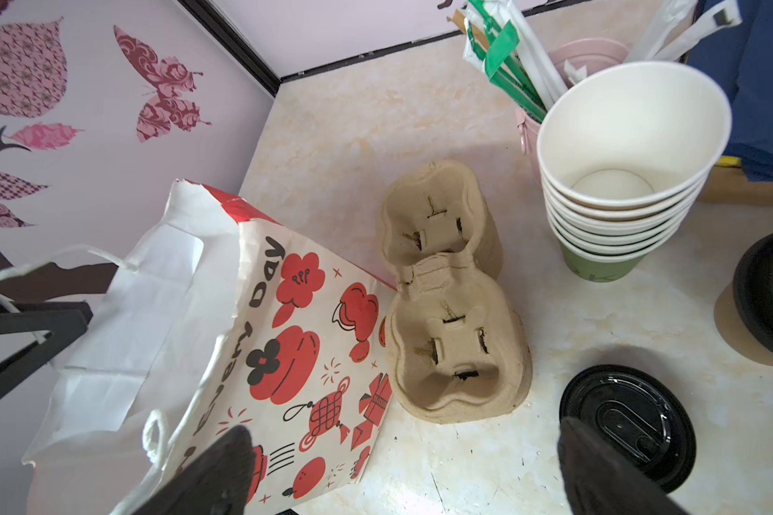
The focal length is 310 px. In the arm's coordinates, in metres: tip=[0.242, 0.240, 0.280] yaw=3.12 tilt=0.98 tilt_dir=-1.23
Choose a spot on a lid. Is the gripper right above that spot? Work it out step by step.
Lid: pixel (613, 396)
Where the gripper would land: (530, 425)
Gap right in the image ≈ 0.076 m
Gap up in the image ≈ 0.024 m
Image right, in the arm's axes = (cos(yaw), sin(yaw)) = (cos(3.12), sin(3.12)) = (-1.000, 0.022)
Image up, in the arm's axes = (-sin(yaw), cos(yaw)) = (-0.022, -1.000)
Move = gap right * image right + gap up * image up = 0.076 * (-1.000, 0.022) + 0.024 * (-0.022, -1.000) = (-0.077, -0.022) m
New position = tip + move = (0.242, 0.240) + (-0.077, -0.022) = (0.165, 0.218) m
Length of the move = sqrt((-0.077)^2 + (-0.022)^2) = 0.080 m
Lined up (within 0.02 m)? 0.080 >= 0.02, so no
